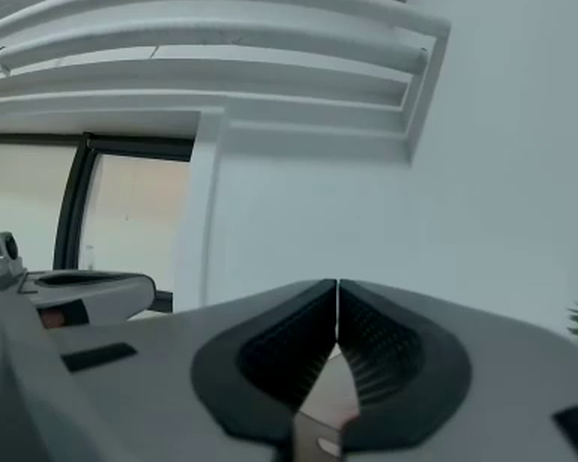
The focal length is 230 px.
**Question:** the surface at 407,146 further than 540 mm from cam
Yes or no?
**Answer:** Yes

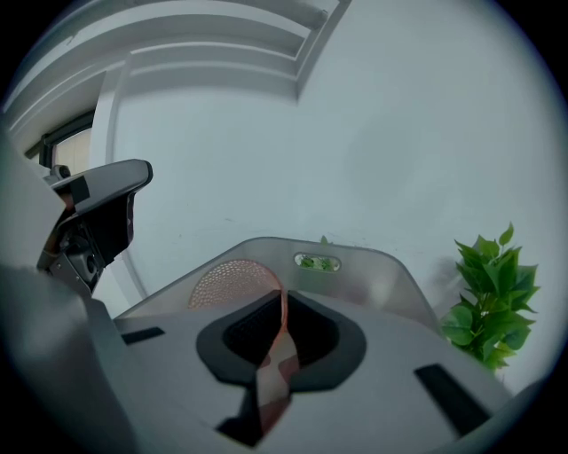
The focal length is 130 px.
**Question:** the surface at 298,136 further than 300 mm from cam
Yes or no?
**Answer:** Yes

